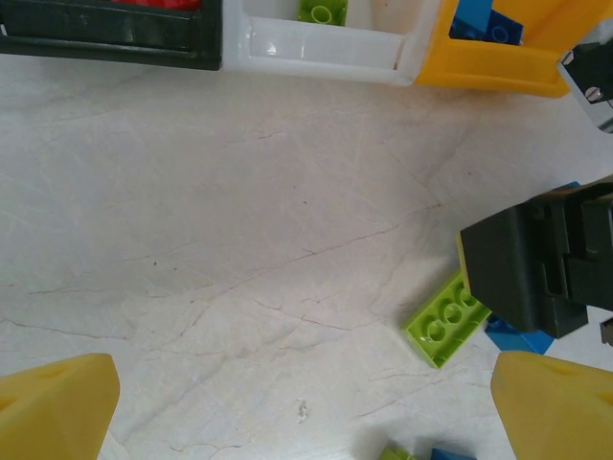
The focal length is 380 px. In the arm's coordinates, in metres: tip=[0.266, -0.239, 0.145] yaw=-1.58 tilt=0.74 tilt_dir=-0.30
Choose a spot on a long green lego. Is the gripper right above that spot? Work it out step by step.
Long green lego: pixel (449, 319)
Spot straight below the gripper: (246, 346)
Offset right in the picture ≈ 0.123 m
Offset up in the picture ≈ 0.014 m
Picture right, in the arm's axes = (cos(yaw), sin(yaw)) = (cos(-1.58), sin(-1.58)) = (-0.009, -1.000)
Picture up, in the arm's axes = (-sin(yaw), cos(yaw)) = (1.000, -0.009)
Move = offset right · picture right + offset up · picture up = 0.123 · (-0.009, -1.000) + 0.014 · (1.000, -0.009) = (0.013, -0.123) m
Target = tip + move = (0.266, -0.239) + (0.013, -0.123) = (0.279, -0.362) m
Length of the move = √(0.013² + (-0.123)²) = 0.124 m
Lined up (within 0.02 m)? 0.124 ≥ 0.02, so no
